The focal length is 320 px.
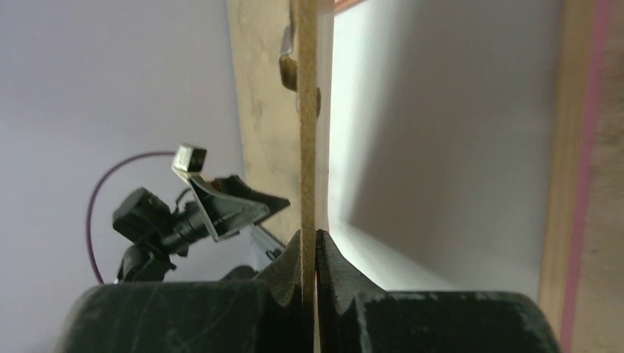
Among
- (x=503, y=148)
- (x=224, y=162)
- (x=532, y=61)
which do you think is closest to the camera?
(x=532, y=61)

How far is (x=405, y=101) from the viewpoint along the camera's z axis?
0.334m

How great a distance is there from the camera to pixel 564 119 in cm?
21.3

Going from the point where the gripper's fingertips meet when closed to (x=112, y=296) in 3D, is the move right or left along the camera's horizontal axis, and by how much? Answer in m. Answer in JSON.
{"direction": "left", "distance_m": 0.019}

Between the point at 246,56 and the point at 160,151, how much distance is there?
1.044 ft

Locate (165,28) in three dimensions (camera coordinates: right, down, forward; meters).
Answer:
(-0.361, -0.362, 0.751)

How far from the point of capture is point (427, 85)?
305 millimetres

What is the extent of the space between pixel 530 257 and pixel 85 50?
87.1cm

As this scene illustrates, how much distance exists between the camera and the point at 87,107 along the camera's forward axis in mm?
705

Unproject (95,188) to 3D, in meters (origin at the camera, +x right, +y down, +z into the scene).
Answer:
(-0.520, 0.018, 0.738)

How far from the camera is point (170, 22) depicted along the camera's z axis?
2.471 ft

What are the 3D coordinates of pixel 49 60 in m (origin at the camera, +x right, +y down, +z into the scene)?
(-0.561, -0.252, 0.659)

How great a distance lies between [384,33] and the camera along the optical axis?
343mm

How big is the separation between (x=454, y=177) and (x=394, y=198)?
89 mm

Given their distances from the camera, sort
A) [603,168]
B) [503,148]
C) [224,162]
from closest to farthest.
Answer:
[603,168]
[503,148]
[224,162]

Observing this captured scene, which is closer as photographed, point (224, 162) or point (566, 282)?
point (566, 282)

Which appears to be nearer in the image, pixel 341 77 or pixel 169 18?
pixel 341 77

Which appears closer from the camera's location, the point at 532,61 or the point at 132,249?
the point at 532,61

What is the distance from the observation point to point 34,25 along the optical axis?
2.095 ft

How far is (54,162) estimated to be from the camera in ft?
2.273

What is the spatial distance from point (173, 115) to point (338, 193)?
1.740 ft

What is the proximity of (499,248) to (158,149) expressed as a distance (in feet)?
2.524

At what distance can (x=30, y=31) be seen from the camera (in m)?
0.637

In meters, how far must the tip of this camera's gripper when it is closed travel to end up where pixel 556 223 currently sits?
0.192

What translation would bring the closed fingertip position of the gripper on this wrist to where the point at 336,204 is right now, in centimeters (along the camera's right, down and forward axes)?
(3.1, 0.9, 34.4)

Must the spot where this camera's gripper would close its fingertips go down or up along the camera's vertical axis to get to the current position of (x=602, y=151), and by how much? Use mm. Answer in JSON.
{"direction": "up", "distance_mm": 44}

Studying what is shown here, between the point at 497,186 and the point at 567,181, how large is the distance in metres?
0.051
